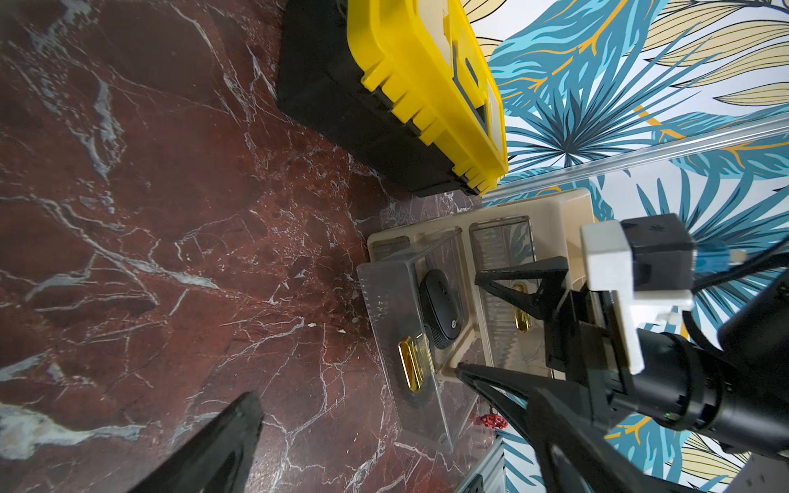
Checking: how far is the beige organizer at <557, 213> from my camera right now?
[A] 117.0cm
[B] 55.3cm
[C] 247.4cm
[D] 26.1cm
D
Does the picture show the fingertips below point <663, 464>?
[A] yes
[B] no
B
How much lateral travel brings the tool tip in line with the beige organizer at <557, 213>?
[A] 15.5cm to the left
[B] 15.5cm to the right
B
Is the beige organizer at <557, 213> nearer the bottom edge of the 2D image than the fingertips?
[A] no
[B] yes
A
